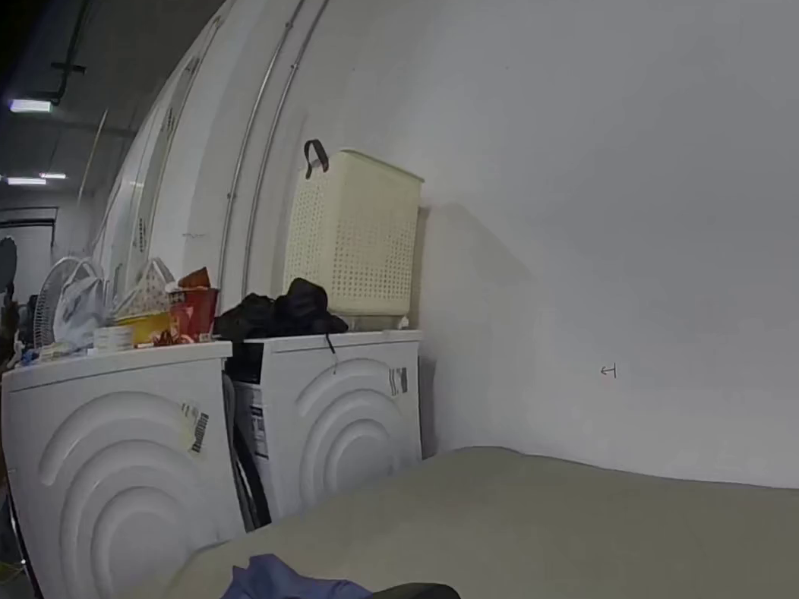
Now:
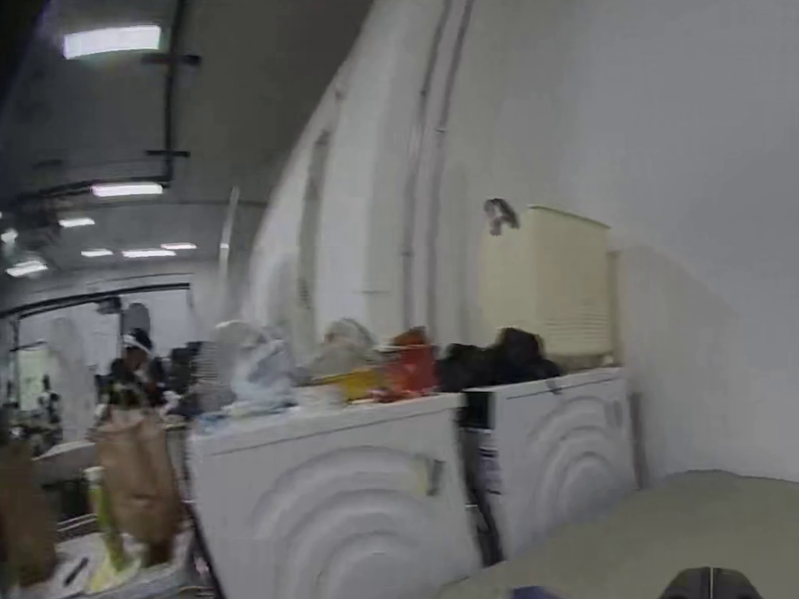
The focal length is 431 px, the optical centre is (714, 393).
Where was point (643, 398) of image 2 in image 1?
[437, 365]
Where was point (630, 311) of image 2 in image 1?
[433, 272]
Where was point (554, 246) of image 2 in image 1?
[358, 194]
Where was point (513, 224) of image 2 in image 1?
[324, 167]
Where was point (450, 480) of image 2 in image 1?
[215, 435]
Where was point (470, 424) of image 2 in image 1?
[241, 377]
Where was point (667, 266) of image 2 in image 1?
[473, 227]
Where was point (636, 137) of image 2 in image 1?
[472, 90]
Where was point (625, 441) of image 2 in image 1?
[411, 409]
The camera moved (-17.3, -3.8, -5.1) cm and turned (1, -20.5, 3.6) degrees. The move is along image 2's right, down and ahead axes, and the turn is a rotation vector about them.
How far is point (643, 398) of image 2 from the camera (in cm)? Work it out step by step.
Match in image 1: (437, 365)
Lens distortion: too large to triangulate
Depth by eye ≈ 152.5 cm
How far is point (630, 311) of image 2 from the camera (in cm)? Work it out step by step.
Match in image 1: (433, 272)
Lens distortion: too large to triangulate
Depth by eye ≈ 150.5 cm
